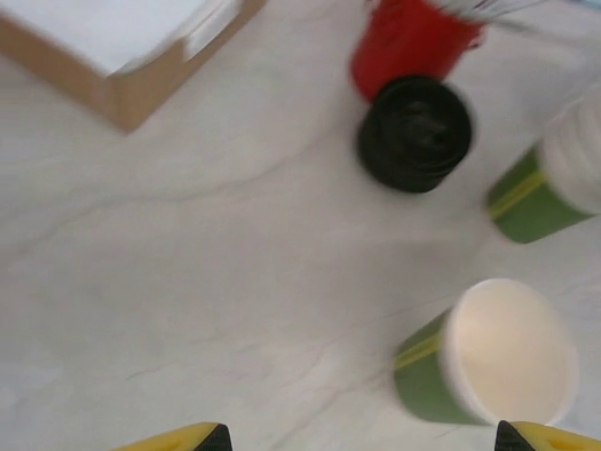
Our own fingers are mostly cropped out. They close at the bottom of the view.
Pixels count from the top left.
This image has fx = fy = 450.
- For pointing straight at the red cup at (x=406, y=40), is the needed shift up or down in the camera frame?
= up
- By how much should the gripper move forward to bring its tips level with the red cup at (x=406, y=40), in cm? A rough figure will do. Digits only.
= 34
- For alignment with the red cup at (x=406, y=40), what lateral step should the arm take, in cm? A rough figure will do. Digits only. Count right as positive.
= 4
